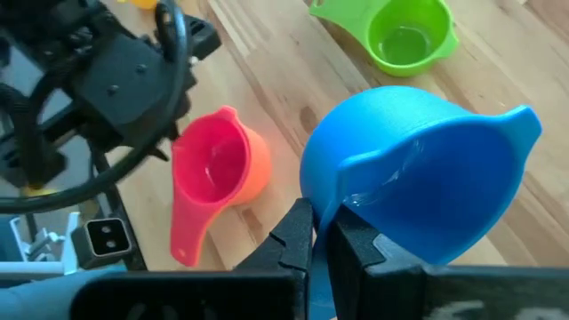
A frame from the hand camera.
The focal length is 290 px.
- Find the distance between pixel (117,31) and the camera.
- 0.183 m
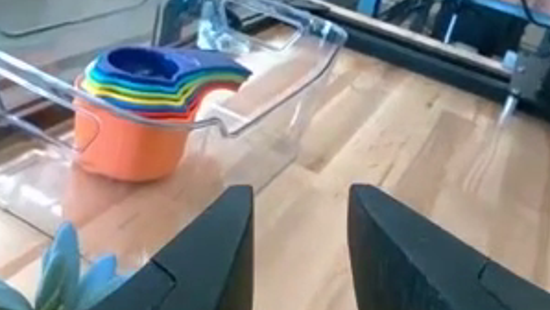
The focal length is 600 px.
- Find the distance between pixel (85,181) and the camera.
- 0.398 m
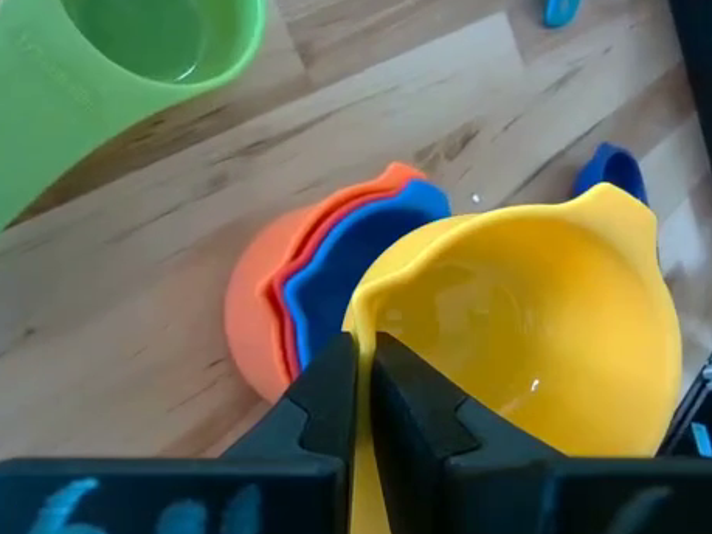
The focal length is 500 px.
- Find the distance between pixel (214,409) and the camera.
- 0.182 m
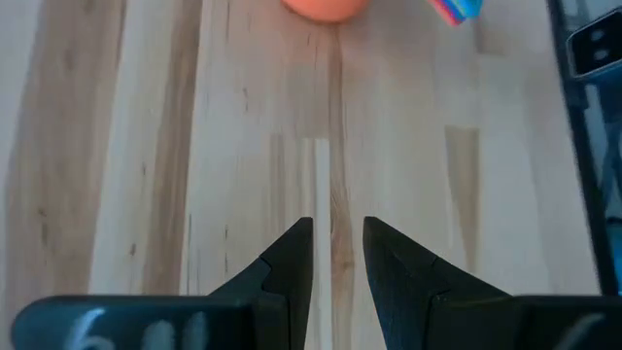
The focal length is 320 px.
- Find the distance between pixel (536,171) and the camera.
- 0.259 m
